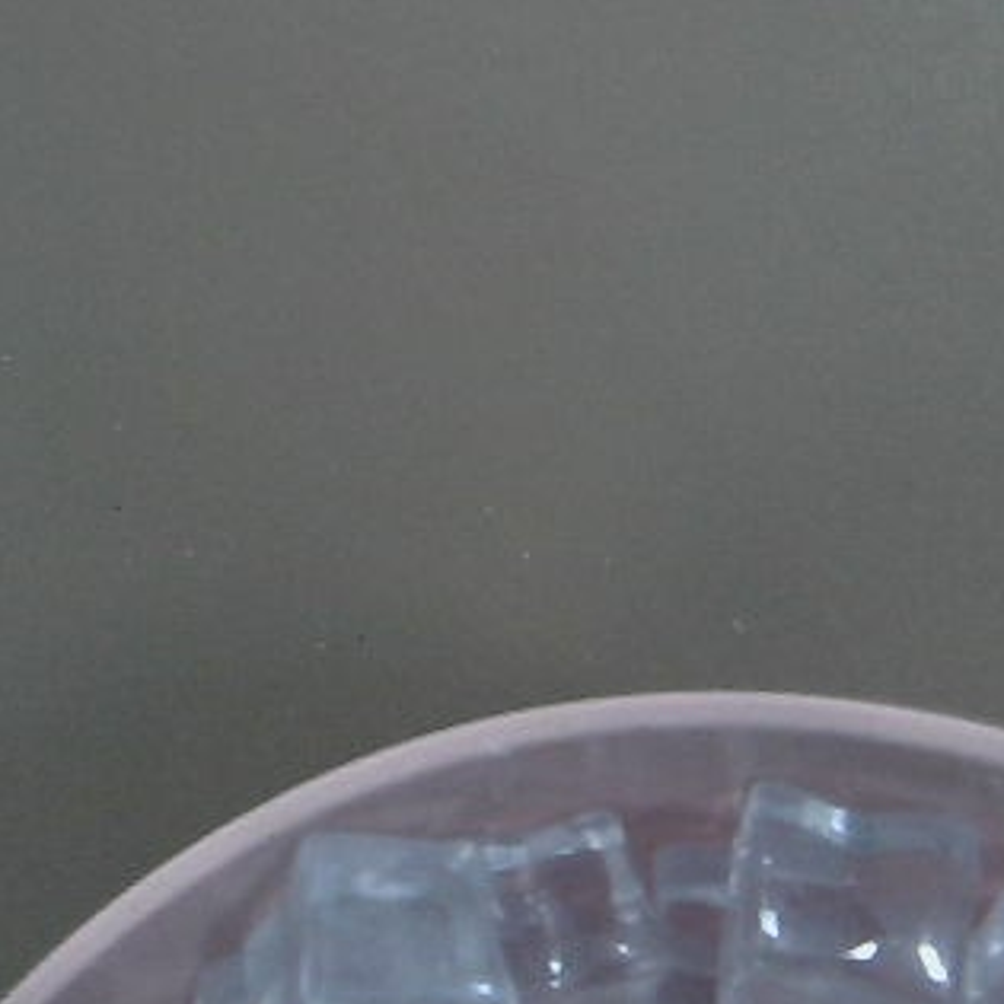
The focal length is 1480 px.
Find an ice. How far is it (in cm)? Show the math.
Position in the image: (855, 903)
Edge pixels: (735, 903), (964, 947)
Apparent size = sqrt((964 - 735)^2 + (947 - 903)^2) = 233 px
Physical size ≈ 2.7 cm
Depth = focal length * physical size / apparent size = 1480 * 2.7 / 233 = 17.2 cm
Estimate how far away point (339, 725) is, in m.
0.248
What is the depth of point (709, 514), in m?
0.251
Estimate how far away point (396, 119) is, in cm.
29.1
